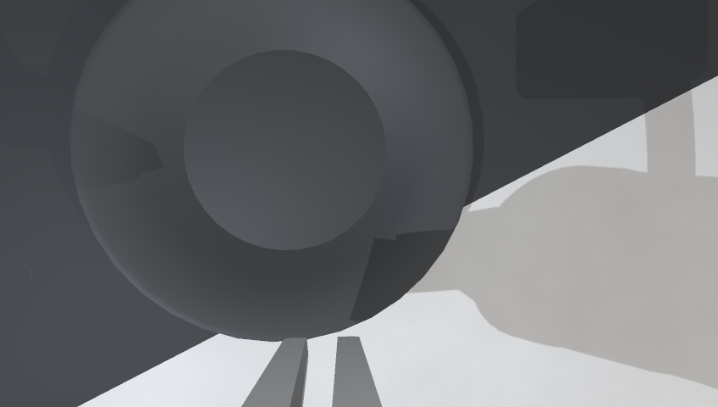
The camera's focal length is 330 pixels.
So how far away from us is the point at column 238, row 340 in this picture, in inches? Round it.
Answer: Depth: 7 in.
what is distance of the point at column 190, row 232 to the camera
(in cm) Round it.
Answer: Estimated at 16 cm.
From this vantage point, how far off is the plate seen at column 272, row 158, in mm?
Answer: 163 mm.
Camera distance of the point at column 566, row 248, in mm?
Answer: It's about 184 mm away.
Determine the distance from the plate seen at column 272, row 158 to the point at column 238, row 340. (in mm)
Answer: Approximately 93 mm.
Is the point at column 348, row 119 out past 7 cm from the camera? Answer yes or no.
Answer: Yes
